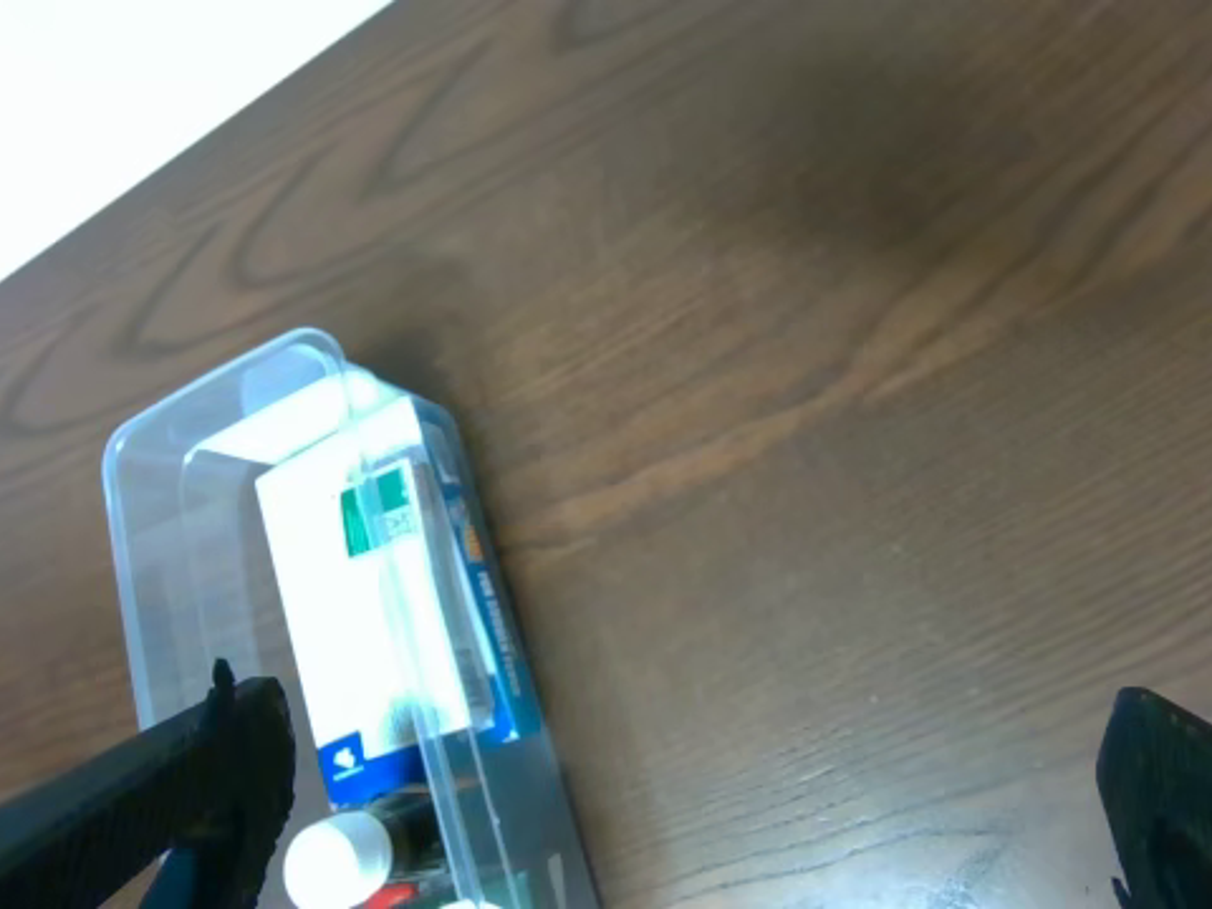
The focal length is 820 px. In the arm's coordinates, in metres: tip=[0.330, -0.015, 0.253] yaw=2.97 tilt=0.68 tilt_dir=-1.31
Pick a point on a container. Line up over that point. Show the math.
Container: pixel (289, 450)
Spot straight below the gripper: (898, 644)
Error right in the picture ≈ -0.290 m
Error up in the picture ≈ 0.090 m
Picture right, in the arm's axes = (cos(yaw), sin(yaw)) = (cos(2.97), sin(2.97)) = (-0.985, 0.171)
Picture up, in the arm's axes = (-sin(yaw), cos(yaw)) = (-0.171, -0.985)
Move = error right × picture right + error up × picture up = -0.290 × (-0.985, 0.171) + 0.090 × (-0.171, -0.985) = (0.270, -0.138) m
Target = tip + move = (0.330, -0.015) + (0.270, -0.138) = (0.600, -0.153) m
Length of the move = √(0.270² + (-0.138)²) = 0.303 m
Lined up before the move (within 0.02 m)? 0.303 ≥ 0.02, so no
